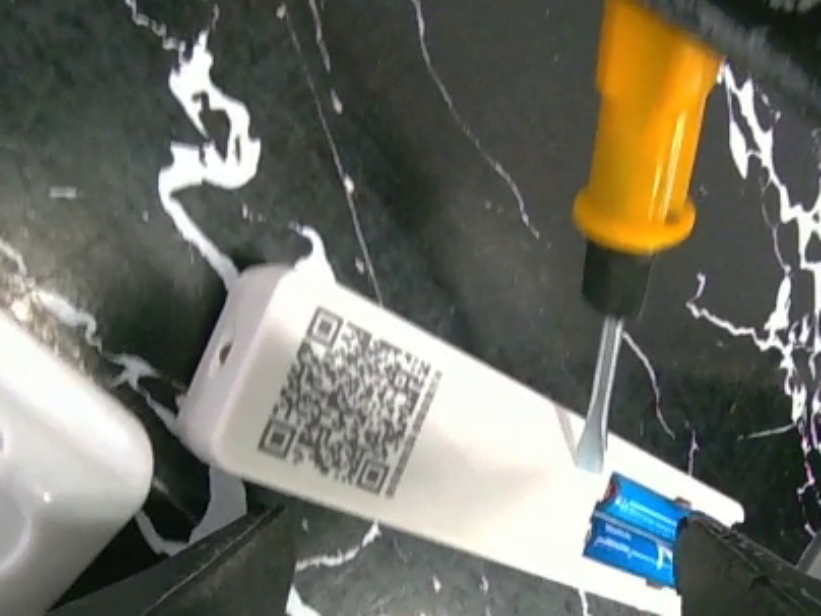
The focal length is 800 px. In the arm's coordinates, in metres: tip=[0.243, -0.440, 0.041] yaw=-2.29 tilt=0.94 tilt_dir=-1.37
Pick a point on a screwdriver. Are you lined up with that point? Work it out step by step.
Screwdriver: pixel (655, 78)
Where the gripper would land, going straight down: (455, 520)
Offset right in the picture: about -0.002 m
Offset up in the picture: about 0.073 m
Picture right, in the arm's axes = (cos(yaw), sin(yaw)) = (cos(-2.29), sin(-2.29)) = (-0.659, -0.752)
Picture up, in the arm's axes = (-sin(yaw), cos(yaw)) = (0.752, -0.659)
Move = offset right * picture right + offset up * picture up = -0.002 * (-0.659, -0.752) + 0.073 * (0.752, -0.659) = (0.056, -0.047) m
New position = tip + move = (0.243, -0.440) + (0.056, -0.047) = (0.299, -0.487) m
Length of the move = sqrt(0.056^2 + (-0.047)^2) = 0.073 m
Lined up (within 0.02 m)? 0.073 >= 0.02, so no
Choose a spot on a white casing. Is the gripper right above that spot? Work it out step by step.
White casing: pixel (492, 488)
Where the gripper would land, going straight down: (455, 520)
Offset right in the picture: about 0.009 m
Offset up in the picture: about 0.005 m
Picture right, in the arm's axes = (cos(yaw), sin(yaw)) = (cos(-2.29), sin(-2.29)) = (-0.659, -0.752)
Picture up, in the arm's axes = (-sin(yaw), cos(yaw)) = (0.752, -0.659)
Move = offset right * picture right + offset up * picture up = 0.009 * (-0.659, -0.752) + 0.005 * (0.752, -0.659) = (-0.002, -0.010) m
New position = tip + move = (0.243, -0.440) + (-0.002, -0.010) = (0.241, -0.450) m
Length of the move = sqrt((-0.002)^2 + (-0.010)^2) = 0.010 m
Lined up (within 0.02 m)? 0.010 < 0.02, so yes
